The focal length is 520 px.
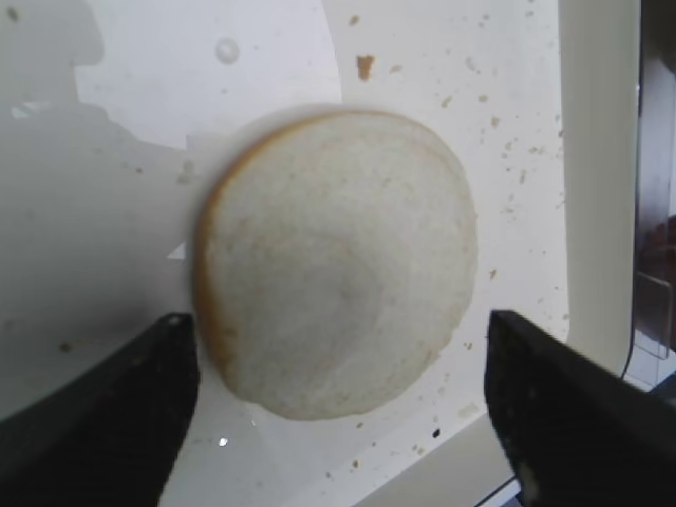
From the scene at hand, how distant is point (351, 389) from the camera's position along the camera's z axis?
163 mm

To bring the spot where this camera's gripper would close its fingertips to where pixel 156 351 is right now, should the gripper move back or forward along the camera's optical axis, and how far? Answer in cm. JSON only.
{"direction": "back", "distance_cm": 2.5}

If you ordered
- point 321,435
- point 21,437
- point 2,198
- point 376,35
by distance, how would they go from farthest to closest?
point 321,435 → point 376,35 → point 2,198 → point 21,437

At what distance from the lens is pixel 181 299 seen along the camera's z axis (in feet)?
0.462

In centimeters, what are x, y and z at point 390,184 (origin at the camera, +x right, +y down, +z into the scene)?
(1.5, -1.3, 14.9)

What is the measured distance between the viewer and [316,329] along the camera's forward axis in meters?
0.150

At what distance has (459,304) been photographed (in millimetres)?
176

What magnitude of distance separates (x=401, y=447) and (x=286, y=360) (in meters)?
0.083

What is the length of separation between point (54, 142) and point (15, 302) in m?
0.039

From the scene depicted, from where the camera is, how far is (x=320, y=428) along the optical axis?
0.591 ft

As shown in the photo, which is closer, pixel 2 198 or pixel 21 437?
pixel 21 437

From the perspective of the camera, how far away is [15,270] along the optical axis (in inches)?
4.70

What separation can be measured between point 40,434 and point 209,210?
71mm

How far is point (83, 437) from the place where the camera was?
0.226 feet

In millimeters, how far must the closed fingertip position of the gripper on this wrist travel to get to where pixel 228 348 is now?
36

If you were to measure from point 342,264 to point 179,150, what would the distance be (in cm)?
5.4

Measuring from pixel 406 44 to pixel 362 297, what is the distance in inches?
2.95

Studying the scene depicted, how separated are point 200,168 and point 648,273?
0.186m

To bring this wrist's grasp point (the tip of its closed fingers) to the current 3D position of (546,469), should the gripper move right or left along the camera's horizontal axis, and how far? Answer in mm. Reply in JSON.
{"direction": "right", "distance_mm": 36}

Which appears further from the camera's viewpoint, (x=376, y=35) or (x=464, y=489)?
(x=464, y=489)

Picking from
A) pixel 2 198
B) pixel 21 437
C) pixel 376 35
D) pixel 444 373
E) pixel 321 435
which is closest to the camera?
pixel 21 437

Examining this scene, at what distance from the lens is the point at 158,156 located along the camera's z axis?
0.416 ft

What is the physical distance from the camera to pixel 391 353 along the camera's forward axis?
16.6 centimetres

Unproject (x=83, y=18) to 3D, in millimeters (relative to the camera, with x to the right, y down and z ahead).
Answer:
(-54, -45, 111)

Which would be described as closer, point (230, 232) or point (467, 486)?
point (230, 232)

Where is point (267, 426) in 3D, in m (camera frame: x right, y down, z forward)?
(-0.023, 0.064, 0.169)

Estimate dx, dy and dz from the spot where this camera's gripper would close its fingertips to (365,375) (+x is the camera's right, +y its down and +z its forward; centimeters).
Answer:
(0.7, 1.8, 4.3)
